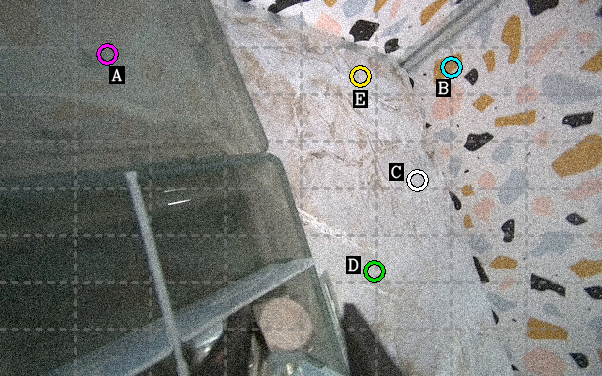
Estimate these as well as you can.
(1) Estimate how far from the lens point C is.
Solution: 33.1 centimetres
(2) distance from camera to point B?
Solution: 41.3 centimetres
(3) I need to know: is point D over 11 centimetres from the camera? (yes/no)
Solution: yes
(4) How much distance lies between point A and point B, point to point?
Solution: 52.6 centimetres
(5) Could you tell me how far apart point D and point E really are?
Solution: 25.0 centimetres
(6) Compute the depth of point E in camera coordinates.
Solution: 30.4 centimetres
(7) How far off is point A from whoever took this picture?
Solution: 13.3 centimetres
